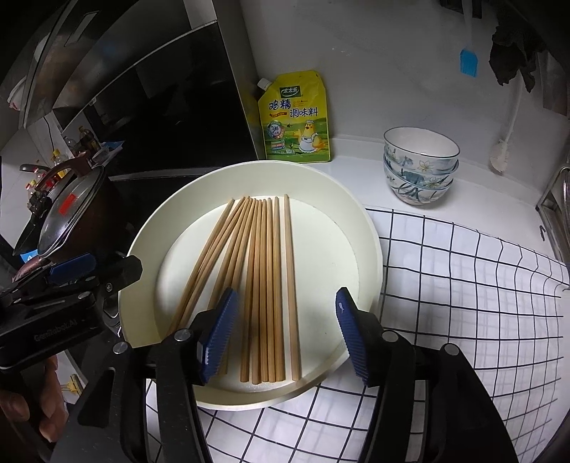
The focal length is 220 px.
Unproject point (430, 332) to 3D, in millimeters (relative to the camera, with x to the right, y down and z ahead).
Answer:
(164, 102, 194)

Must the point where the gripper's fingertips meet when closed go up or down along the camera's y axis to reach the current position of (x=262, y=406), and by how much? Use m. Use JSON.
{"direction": "down", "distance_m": 0.077}

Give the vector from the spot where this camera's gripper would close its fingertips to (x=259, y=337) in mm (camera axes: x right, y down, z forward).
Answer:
(-27, 58, 75)

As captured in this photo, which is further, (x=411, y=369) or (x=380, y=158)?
(x=380, y=158)

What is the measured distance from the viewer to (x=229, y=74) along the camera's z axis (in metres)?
0.249

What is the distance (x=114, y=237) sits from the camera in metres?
0.264

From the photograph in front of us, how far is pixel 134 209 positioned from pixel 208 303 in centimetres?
25.7

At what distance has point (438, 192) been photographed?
244 mm

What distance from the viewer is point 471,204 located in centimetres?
28.6

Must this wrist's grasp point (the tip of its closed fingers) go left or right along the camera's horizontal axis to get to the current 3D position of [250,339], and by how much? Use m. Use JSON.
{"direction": "left", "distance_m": 0.036}

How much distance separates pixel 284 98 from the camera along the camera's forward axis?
0.326 meters

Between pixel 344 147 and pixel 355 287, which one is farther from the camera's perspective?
pixel 344 147

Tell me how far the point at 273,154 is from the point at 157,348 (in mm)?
398

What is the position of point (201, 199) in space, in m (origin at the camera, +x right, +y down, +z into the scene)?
(-0.125, -0.063, 0.301)

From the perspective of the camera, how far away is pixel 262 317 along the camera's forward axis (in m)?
0.214

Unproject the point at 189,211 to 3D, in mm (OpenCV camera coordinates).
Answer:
(-143, -47, 300)

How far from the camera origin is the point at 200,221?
1.022 ft

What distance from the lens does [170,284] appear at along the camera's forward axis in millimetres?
256

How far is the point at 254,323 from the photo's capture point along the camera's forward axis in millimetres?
212

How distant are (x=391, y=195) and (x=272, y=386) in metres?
0.315

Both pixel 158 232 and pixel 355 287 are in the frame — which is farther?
pixel 158 232

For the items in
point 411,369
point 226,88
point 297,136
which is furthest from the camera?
point 297,136

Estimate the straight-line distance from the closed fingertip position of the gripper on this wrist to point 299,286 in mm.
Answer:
104

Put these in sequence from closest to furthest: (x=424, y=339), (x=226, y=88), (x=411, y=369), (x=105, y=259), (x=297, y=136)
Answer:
1. (x=411, y=369)
2. (x=424, y=339)
3. (x=105, y=259)
4. (x=226, y=88)
5. (x=297, y=136)

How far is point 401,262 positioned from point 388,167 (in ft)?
0.439

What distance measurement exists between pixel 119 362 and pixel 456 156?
348mm

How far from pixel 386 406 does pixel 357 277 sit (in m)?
0.189
